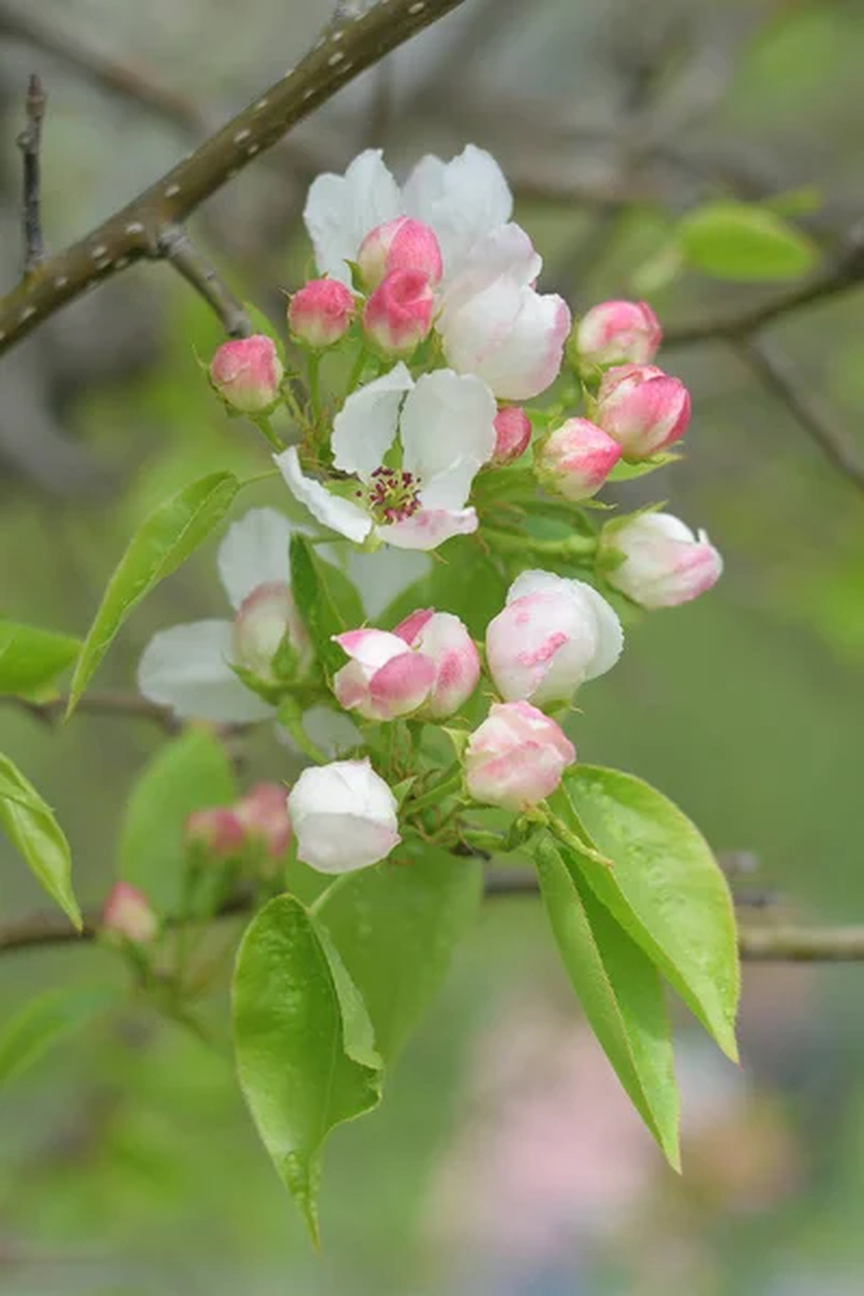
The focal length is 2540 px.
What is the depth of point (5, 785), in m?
0.386
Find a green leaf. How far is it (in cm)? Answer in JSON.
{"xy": [294, 1048], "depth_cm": 38.5}
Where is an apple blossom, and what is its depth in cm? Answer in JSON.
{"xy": [426, 461], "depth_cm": 39.6}
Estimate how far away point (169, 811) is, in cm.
54.4
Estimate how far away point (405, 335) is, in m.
0.397
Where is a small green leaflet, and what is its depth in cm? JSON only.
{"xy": [659, 888], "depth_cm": 38.2}
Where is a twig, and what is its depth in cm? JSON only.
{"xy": [33, 176], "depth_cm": 43.7}
